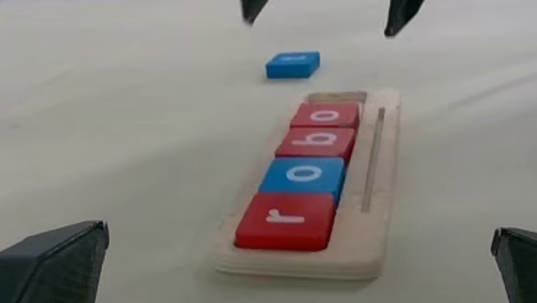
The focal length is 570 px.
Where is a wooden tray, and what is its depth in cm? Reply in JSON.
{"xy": [354, 257], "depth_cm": 18.6}
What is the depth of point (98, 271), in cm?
9.8
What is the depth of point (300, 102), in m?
0.324
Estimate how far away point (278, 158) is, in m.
0.247
